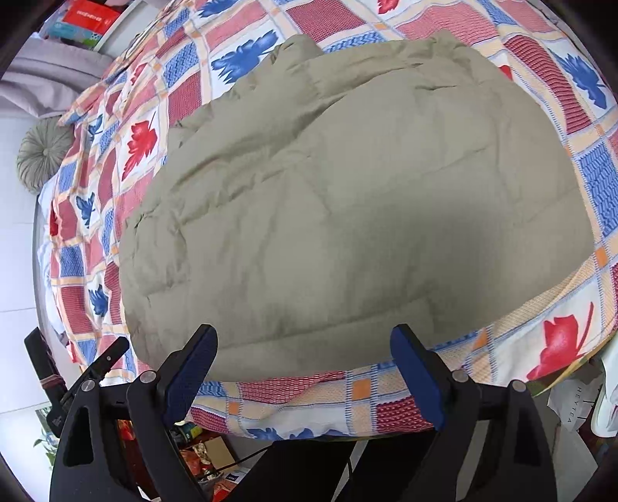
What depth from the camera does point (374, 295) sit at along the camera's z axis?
0.537 feet

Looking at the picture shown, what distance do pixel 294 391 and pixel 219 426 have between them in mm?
150

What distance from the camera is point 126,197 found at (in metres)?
0.370

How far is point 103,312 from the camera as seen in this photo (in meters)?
0.459

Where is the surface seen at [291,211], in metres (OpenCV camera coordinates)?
(-0.009, -0.043, 0.190)

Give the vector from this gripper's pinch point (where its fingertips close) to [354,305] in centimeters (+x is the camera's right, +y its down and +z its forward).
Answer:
(3.7, -0.6, 3.9)

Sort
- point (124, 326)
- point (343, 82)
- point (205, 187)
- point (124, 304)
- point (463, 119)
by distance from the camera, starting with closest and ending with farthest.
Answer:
point (463, 119) → point (343, 82) → point (205, 187) → point (124, 304) → point (124, 326)

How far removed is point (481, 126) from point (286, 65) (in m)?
0.199

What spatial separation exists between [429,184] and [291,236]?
0.115 meters

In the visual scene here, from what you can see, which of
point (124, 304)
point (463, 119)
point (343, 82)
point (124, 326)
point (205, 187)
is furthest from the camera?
point (124, 326)

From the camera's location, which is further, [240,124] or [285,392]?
[285,392]

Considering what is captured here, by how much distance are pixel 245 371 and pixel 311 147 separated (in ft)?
0.701

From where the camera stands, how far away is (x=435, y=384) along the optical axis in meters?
0.066

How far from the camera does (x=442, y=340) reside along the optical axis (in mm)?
144

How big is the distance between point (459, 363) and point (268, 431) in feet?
0.734

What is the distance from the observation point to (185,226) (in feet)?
0.743

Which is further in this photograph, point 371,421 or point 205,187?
point 205,187

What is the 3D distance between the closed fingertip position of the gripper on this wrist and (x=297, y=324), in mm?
57

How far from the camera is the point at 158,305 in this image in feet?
0.847

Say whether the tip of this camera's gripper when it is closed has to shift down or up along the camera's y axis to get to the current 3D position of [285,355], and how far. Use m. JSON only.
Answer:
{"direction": "down", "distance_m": 0.041}

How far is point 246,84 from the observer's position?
224 mm

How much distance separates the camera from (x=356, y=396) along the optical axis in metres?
0.188

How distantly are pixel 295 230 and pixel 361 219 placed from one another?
5.4 cm

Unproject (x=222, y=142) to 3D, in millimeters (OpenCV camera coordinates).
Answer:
(-77, -117, 198)

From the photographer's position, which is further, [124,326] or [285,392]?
[124,326]

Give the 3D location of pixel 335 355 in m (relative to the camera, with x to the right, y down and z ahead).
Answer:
(0.025, 0.071, 0.172)

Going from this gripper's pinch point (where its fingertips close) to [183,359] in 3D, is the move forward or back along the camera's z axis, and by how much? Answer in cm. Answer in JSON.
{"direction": "back", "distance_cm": 4.4}
